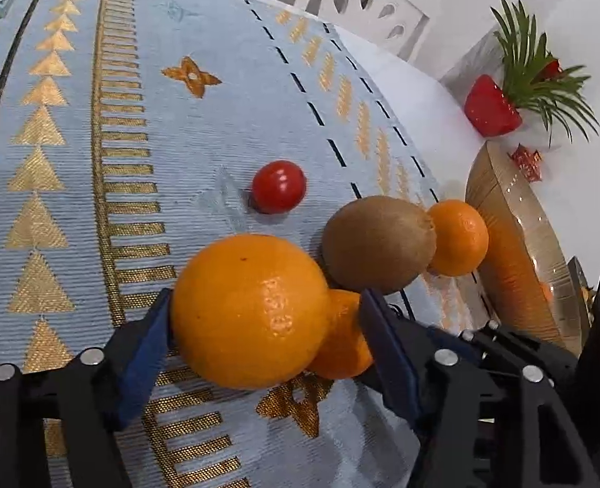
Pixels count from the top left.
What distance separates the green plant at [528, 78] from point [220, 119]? 0.722 m
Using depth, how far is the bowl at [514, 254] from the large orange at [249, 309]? 0.220 m
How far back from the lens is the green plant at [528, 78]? 0.524 m
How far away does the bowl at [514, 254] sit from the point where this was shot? 0.215 m
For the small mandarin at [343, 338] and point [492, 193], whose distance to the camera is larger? point [492, 193]
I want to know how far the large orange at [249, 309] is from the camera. 0.095 m
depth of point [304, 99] 0.250 m
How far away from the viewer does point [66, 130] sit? 0.120 m
